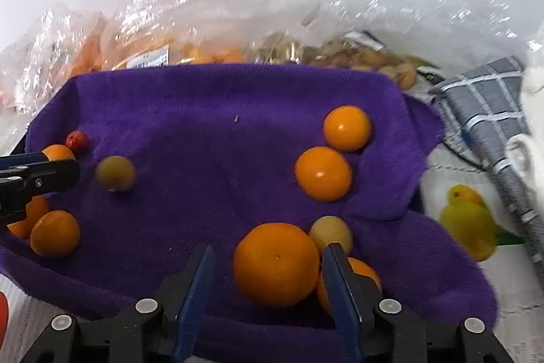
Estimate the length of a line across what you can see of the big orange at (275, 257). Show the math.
Physical size: about 4.0 cm
Opposite edges: (273, 307), (278, 223)
Size in pixels = sqrt((278 - 273)^2 + (307 - 223)^2) = 84 px
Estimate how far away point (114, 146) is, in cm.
23.0
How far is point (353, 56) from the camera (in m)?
0.252
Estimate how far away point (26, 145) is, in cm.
20.7
